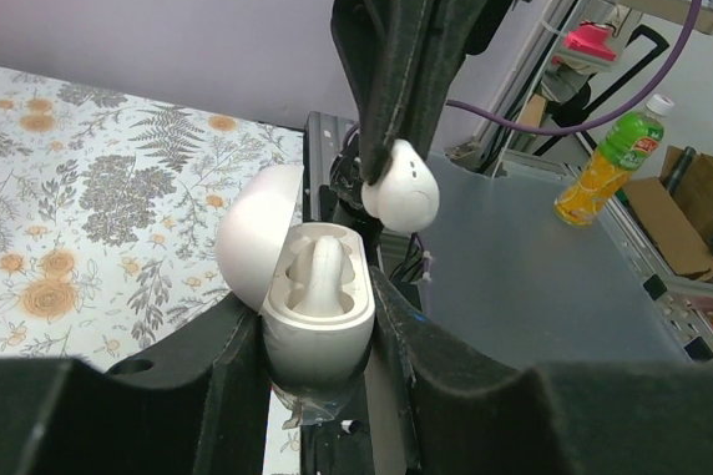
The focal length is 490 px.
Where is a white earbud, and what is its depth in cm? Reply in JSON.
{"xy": [403, 198], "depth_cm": 12.2}
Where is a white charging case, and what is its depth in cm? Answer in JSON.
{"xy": [264, 254], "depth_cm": 9.4}
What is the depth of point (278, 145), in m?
0.720
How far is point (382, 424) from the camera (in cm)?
8.5
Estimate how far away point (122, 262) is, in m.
0.489
